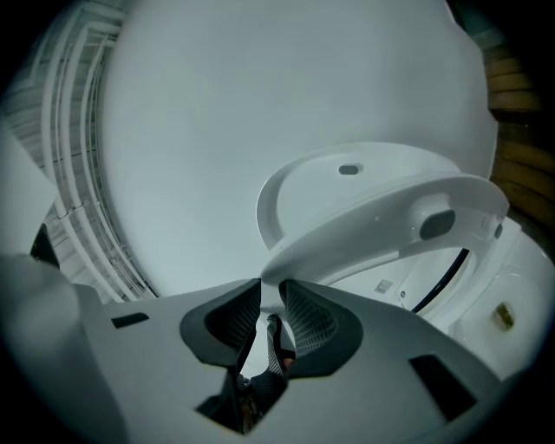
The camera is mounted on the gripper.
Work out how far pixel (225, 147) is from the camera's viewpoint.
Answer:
The depth of pixel (225, 147) is 13.3 in.
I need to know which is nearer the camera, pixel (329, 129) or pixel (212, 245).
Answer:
Between pixel (212, 245) and pixel (329, 129), the nearer to the camera turns out to be pixel (329, 129).
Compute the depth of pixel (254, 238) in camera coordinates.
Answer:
Pixel (254, 238) is at a depth of 17.1 in.
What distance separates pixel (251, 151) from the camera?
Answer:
Pixel (251, 151) lies at roughly 12.7 in from the camera.
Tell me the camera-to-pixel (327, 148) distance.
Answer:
The camera sees pixel (327, 148) at a depth of 9.9 in.
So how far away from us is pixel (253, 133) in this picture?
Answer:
Pixel (253, 133) is at a depth of 12.0 in.
